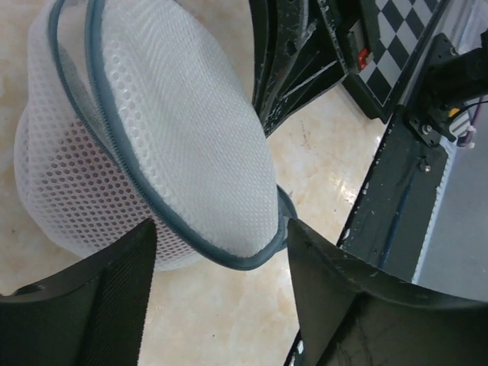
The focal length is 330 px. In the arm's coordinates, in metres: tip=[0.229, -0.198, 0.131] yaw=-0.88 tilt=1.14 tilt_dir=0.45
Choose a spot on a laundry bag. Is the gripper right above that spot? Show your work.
Laundry bag: pixel (141, 140)
Spot straight below the gripper: (217, 228)
Gap right in the image ≈ -0.042 m
Gap up in the image ≈ 0.031 m
Image right, in the arm's axes = (cos(yaw), sin(yaw)) = (cos(-0.88), sin(-0.88)) = (0.637, -0.771)
Image up, in the arm's axes = (-sin(yaw), cos(yaw)) = (0.771, 0.637)
Move = gap right · image right + gap up · image up = -0.042 · (0.637, -0.771) + 0.031 · (0.771, 0.637) = (-0.003, 0.052) m
Goal = tip + move = (0.229, -0.198) + (-0.003, 0.052) = (0.226, -0.146) m
Distance to move = √((-0.003)² + 0.052²) = 0.052 m
Lined up (within 0.02 m)? 0.052 ≥ 0.02, so no
